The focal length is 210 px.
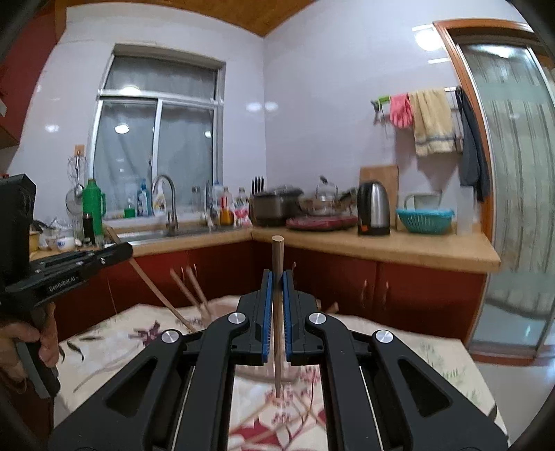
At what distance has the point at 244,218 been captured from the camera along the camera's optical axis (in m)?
1.411

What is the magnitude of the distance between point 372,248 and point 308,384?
46.6cm

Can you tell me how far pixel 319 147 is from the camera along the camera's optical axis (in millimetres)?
1461

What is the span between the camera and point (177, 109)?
1528mm

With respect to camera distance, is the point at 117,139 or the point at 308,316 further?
the point at 117,139

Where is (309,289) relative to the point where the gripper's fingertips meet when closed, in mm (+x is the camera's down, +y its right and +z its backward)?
(245, 134, -753)

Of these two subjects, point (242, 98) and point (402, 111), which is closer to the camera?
point (402, 111)

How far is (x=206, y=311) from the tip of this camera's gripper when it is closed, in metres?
0.309

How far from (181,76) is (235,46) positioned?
24.99 inches

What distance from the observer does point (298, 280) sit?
0.937 m

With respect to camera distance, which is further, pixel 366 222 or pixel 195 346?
pixel 366 222

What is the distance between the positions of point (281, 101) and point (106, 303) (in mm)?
1937

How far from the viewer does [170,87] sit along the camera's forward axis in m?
1.464

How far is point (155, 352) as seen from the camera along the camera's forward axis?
0.053 m

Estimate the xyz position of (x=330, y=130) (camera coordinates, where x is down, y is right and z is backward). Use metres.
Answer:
(-0.647, 0.366, -1.369)

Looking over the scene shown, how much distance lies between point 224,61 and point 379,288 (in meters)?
2.144

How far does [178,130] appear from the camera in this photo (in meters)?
1.564

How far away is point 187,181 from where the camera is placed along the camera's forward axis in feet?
5.364

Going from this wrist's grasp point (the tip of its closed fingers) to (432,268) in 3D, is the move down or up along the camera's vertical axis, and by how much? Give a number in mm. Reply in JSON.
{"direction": "down", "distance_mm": 95}

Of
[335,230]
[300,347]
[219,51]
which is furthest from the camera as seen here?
[219,51]

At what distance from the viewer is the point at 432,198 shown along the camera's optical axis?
77.2 centimetres

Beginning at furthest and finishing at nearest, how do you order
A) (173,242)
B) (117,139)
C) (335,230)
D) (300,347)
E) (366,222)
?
1. (117,139)
2. (335,230)
3. (173,242)
4. (366,222)
5. (300,347)

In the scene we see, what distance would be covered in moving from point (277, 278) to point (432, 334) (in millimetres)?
701

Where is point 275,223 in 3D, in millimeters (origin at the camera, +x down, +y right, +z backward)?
(2, -18, -1253)

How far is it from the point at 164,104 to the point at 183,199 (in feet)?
2.782

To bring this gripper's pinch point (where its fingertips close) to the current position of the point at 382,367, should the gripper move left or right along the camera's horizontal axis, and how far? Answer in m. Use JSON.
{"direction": "right", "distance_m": 0.032}

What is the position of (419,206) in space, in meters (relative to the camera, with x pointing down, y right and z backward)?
(-0.077, 0.648, -0.824)
